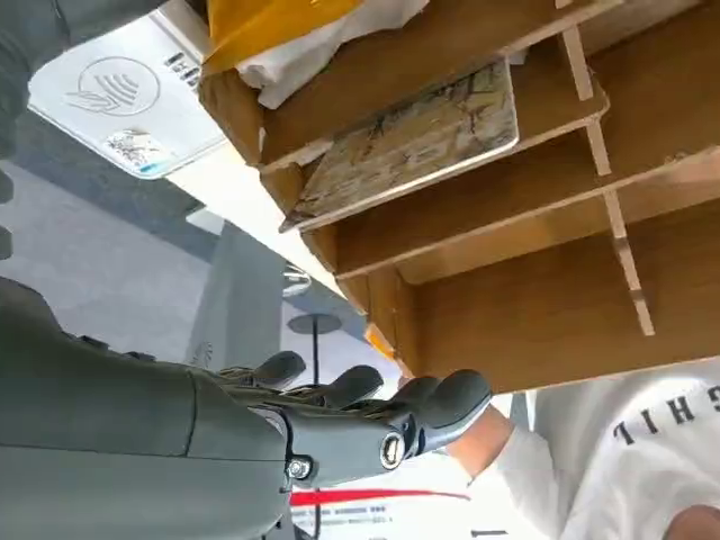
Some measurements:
Question: From where this photo was taken, how far away is the white reader plate seen at (125, 97)? Roughly is fine.
Answer: ~195 millimetres

Question: Straight-line distance, the white reader plate seen at (125, 97) to the patterned card seen at (412, 140)? Roughly is fine.
Answer: ~141 millimetres

Question: What's the distance to the patterned card seen at (412, 140) from the camera position? Roughly is fine.
Answer: ~115 millimetres

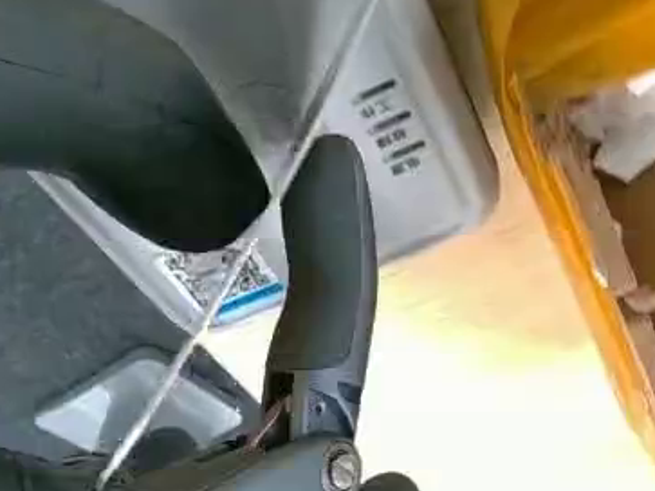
Question: From where this photo was taken, how far away is the white sensor seen at (390, 80)? Roughly is fine.
Answer: ~155 millimetres

Question: Straight-line distance, the white sensor seen at (390, 80) to the point at (266, 2)? Roughly is fine.
Answer: ~29 millimetres

Question: What's the distance to the point at (139, 313) from the camera position? Roughly is fine.
Answer: ~1337 millimetres

